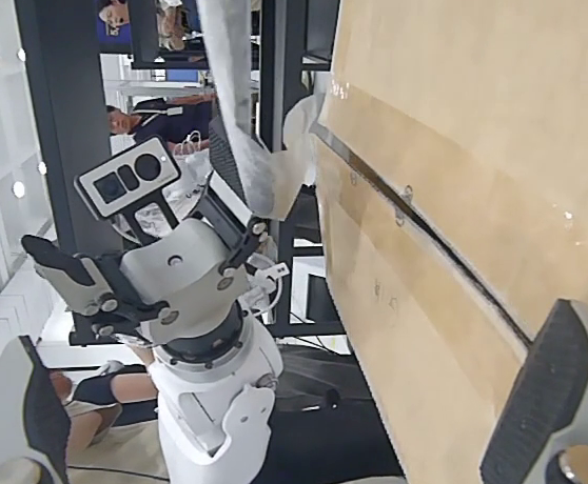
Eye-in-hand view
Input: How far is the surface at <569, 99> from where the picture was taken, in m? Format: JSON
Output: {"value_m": 0.112}
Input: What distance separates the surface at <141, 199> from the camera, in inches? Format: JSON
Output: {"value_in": 13.7}
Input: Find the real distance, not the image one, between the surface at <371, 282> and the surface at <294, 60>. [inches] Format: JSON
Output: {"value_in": 20.6}
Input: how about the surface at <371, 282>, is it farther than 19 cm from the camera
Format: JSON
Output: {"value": true}
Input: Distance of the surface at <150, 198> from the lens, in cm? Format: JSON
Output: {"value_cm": 35.2}
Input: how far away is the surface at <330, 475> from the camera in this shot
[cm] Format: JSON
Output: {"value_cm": 82.8}
